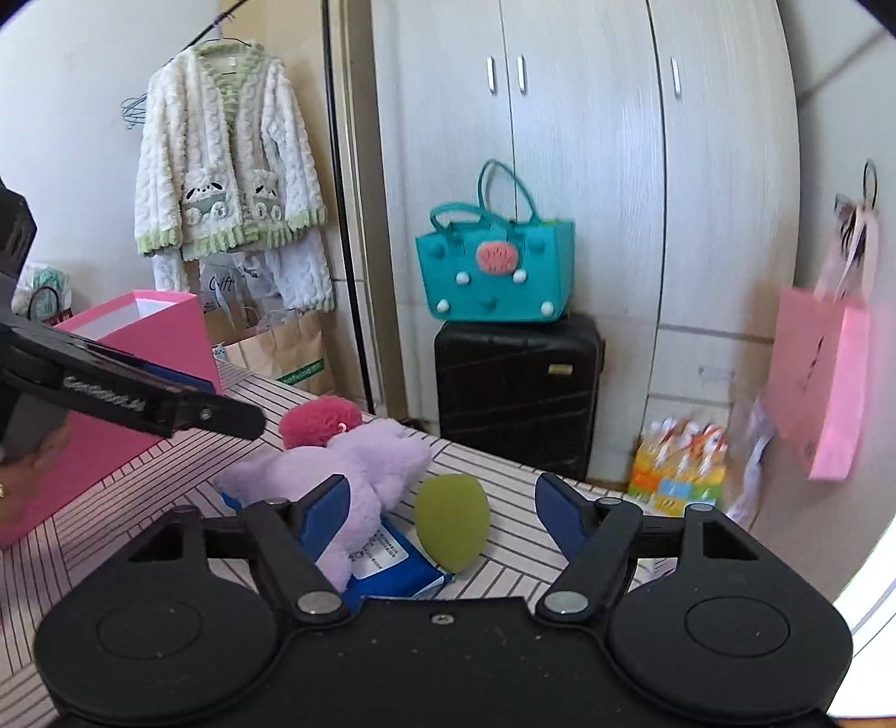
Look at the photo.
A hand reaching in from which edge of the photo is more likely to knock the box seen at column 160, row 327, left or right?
Left
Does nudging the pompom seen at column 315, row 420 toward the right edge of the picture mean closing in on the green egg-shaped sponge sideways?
Yes
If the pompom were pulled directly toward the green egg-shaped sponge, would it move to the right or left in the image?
Right
